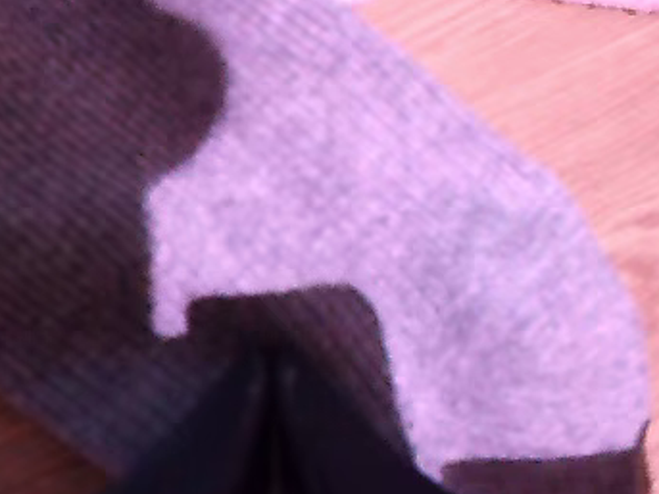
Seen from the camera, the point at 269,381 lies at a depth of 12.1 centimeters.
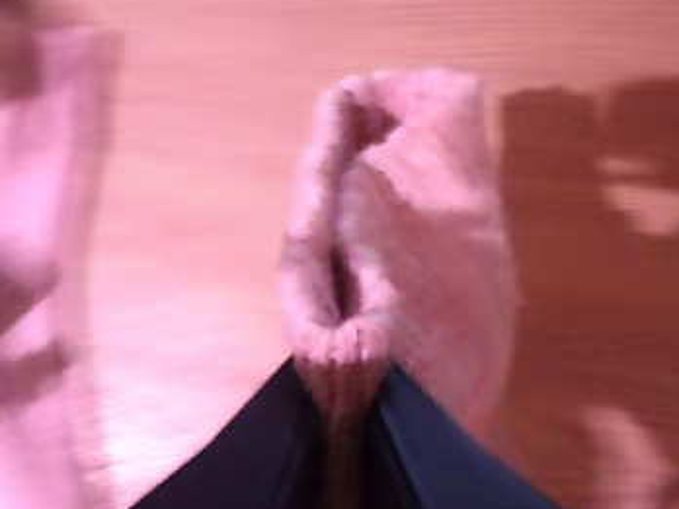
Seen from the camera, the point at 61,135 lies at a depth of 32.9 centimeters.
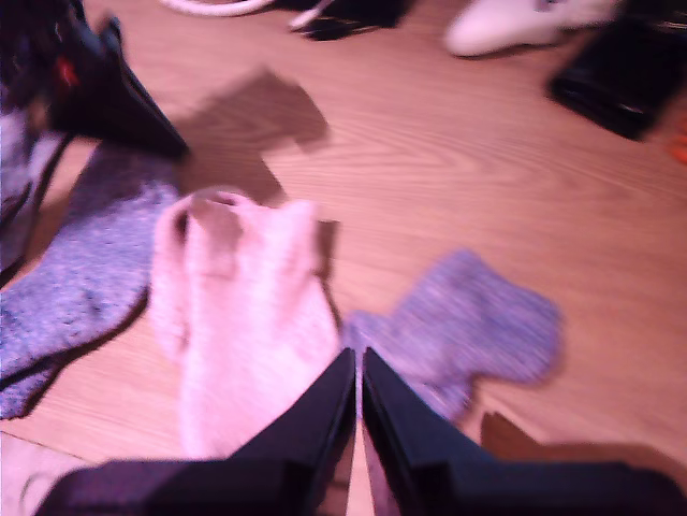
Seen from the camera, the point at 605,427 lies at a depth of 29.6 centimeters.
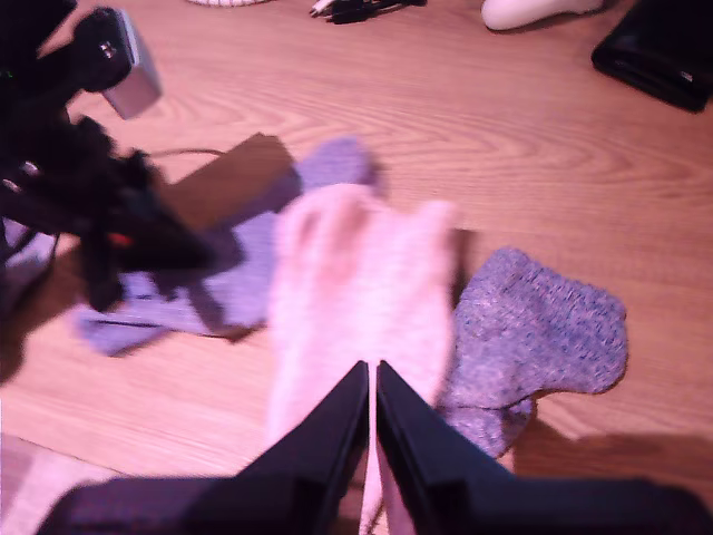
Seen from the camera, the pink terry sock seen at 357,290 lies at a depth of 31.6 centimeters.
